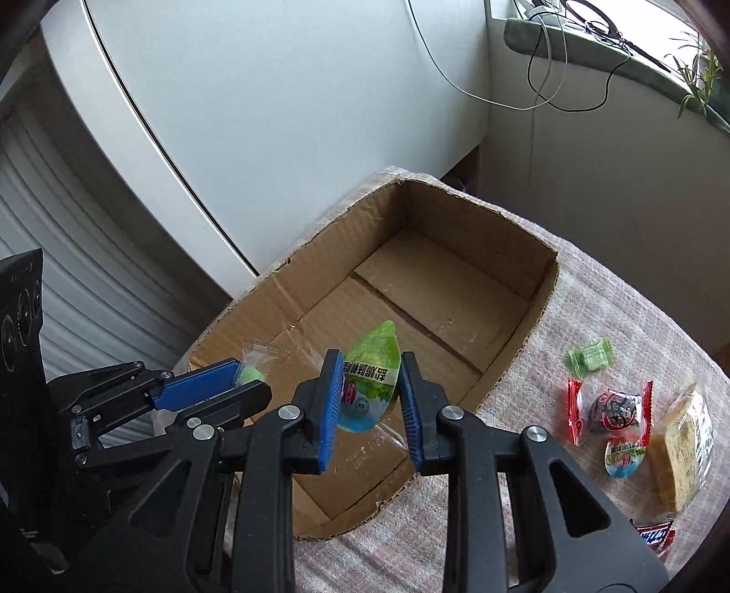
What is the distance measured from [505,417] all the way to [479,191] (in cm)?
71.2

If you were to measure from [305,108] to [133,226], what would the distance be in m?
0.266

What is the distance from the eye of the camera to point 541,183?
21.29 inches

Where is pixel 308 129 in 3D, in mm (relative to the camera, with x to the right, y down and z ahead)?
(-64, -173, 267)

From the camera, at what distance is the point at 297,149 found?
27.2 centimetres

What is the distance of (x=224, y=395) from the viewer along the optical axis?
0.386ft

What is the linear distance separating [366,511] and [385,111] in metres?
0.421

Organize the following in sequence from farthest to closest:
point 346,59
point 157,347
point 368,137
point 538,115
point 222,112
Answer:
point 538,115 > point 157,347 > point 368,137 > point 346,59 > point 222,112

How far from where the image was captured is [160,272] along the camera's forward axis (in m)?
0.333

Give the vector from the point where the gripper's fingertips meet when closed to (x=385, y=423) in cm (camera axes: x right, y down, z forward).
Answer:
(1.3, 6.3, 6.2)

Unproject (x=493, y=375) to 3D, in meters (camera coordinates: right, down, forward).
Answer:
(0.080, 0.055, 0.160)

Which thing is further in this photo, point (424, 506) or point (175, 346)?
point (175, 346)

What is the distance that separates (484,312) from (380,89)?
0.302 m

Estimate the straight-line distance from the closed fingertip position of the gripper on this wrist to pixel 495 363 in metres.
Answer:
0.109

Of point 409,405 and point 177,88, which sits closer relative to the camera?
point 409,405

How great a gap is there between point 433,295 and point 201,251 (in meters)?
0.225

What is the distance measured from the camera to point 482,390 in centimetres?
15.2

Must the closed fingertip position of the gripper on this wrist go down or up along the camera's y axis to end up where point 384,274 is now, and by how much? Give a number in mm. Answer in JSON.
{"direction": "up", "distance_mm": 50}

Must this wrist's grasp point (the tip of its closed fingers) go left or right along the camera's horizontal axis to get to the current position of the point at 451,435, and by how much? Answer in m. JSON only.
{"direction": "right", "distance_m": 0.023}

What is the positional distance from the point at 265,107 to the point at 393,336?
9.64 inches

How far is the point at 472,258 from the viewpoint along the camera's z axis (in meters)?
0.245

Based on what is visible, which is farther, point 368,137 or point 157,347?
point 157,347

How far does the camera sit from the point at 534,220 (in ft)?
2.071

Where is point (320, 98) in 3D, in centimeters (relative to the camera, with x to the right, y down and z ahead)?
(-5.0, -20.8, 25.4)

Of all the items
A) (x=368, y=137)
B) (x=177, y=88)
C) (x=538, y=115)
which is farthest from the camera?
(x=538, y=115)

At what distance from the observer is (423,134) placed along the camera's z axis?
0.411m

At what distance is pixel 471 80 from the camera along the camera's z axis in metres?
0.414
